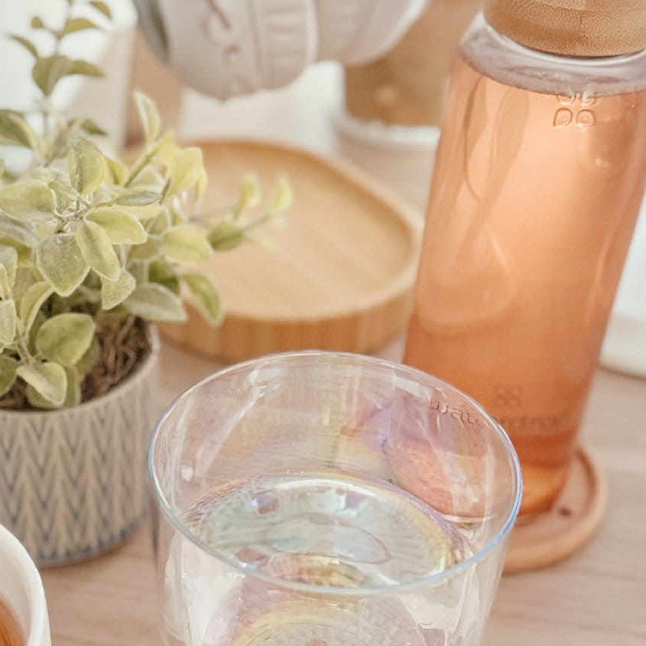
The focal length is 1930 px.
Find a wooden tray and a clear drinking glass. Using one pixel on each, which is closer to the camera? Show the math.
Wooden tray: at (306, 257), depth ~ 69.6 cm
Clear drinking glass: at (323, 581), depth ~ 51.0 cm
Depths: 51.0 < 69.6
Closer to the camera: clear drinking glass
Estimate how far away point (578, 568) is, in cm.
57.4
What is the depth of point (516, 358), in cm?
55.4
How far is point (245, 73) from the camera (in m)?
0.619
